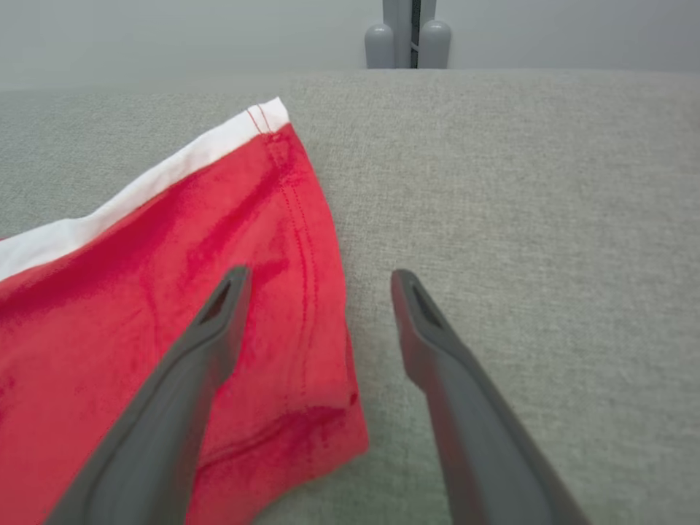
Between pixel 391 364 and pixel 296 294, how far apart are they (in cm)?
4.4

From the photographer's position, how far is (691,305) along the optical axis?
5.15 inches

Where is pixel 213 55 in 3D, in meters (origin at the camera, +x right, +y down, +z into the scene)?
(-0.210, -0.319, 0.526)

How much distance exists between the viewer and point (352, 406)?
0.121 m

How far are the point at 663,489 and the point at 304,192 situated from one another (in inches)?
6.22

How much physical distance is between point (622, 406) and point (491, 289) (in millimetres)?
53

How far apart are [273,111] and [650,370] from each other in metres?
0.175

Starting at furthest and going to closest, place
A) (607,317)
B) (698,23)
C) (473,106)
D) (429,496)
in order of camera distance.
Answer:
(698,23), (473,106), (607,317), (429,496)

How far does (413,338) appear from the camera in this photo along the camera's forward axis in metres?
0.087

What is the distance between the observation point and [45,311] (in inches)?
5.56

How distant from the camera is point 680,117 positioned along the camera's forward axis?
7.17 inches

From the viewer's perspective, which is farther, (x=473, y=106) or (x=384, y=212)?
(x=473, y=106)

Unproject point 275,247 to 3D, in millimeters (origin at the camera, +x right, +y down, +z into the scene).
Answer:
(-31, -7, 147)

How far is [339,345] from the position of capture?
127 mm

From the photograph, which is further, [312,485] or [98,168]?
[98,168]

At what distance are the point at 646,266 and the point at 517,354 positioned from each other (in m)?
0.063

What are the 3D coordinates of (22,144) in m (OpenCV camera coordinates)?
(-0.237, -0.085, 0.234)

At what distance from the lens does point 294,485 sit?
11.4cm

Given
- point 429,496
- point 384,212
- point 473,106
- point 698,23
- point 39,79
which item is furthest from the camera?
point 39,79

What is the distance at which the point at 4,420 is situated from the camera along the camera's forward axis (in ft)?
0.398

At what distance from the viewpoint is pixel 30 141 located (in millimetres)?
234

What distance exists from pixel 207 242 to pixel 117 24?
585mm

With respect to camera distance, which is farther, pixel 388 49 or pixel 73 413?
pixel 388 49
